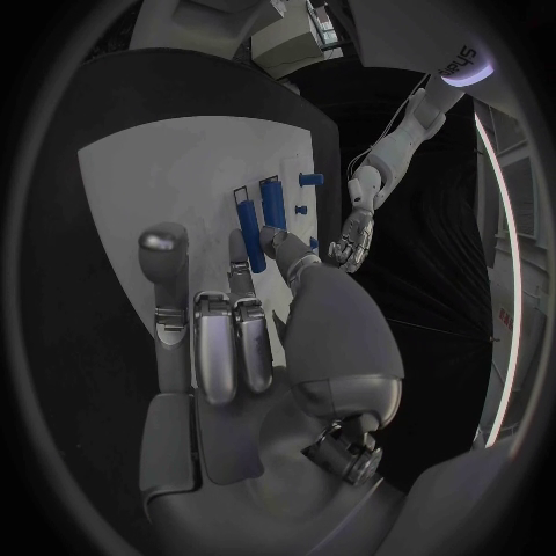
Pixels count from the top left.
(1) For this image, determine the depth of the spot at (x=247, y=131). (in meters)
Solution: The distance between the camera and the spot at (x=247, y=131) comes out to 0.152 m.
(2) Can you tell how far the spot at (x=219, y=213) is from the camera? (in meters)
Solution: The distance from the camera to the spot at (x=219, y=213) is 0.143 m.
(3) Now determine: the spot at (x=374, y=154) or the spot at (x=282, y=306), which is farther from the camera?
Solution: Given the spot at (x=374, y=154) and the spot at (x=282, y=306), the farther one from the lens is the spot at (x=374, y=154).
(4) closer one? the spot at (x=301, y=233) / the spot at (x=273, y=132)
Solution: Of the spot at (x=273, y=132) and the spot at (x=301, y=233), the one nearer the lens is the spot at (x=273, y=132).
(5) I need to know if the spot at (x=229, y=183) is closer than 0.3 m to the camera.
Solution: yes
